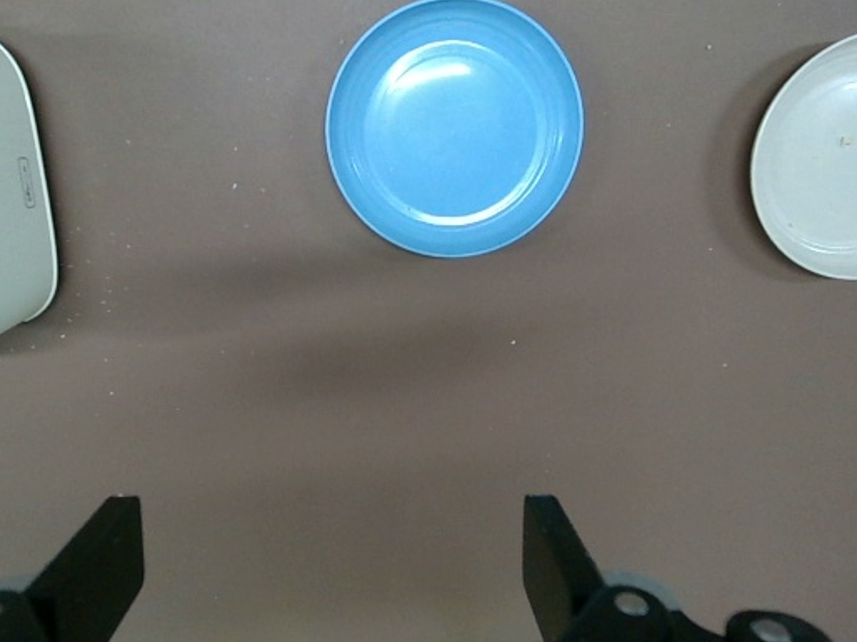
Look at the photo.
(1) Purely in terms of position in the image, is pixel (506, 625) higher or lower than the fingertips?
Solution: Lower.
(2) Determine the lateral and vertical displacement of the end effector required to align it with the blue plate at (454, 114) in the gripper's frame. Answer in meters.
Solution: Right 0.072 m and up 0.149 m.
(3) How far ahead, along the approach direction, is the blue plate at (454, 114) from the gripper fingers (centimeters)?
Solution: 35.8 cm.
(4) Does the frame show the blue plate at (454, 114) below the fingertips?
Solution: No.
